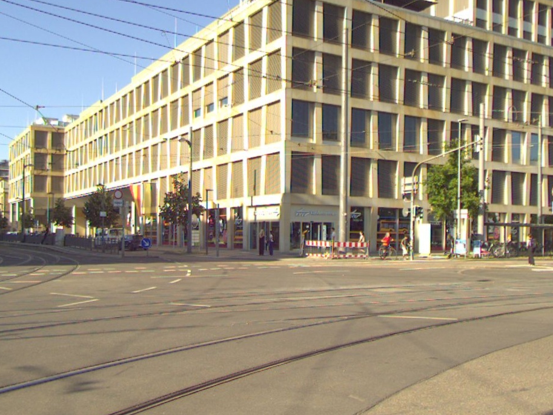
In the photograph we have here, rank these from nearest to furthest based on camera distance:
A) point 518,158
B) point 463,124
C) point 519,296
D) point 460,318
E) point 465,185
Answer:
point 460,318 → point 519,296 → point 465,185 → point 463,124 → point 518,158

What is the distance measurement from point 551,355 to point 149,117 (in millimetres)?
63376

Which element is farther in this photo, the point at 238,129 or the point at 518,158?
the point at 518,158

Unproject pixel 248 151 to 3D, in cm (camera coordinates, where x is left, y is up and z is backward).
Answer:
(240, 437, -4875)

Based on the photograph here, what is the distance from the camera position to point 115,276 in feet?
54.2

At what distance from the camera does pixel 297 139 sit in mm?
44536

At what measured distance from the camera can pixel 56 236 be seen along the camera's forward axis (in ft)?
163

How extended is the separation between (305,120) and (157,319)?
122ft

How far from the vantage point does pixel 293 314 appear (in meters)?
10.2

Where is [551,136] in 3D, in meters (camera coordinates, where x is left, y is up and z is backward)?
(-26.86, 6.63, -61.40)

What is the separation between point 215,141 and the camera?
5337cm

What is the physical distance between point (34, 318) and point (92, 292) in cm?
355

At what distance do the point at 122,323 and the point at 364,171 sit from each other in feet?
135

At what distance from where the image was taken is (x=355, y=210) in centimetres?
4809

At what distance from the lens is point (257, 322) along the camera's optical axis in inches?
364

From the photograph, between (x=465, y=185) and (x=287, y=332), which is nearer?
(x=287, y=332)

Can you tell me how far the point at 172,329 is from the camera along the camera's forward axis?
821 centimetres

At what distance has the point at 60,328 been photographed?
8.05 metres

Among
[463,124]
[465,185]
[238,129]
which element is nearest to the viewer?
[465,185]

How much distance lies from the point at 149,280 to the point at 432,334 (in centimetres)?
890

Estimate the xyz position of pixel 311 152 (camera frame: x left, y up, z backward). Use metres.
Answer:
(-2.52, 3.94, -45.57)

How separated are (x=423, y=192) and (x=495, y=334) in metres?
44.0
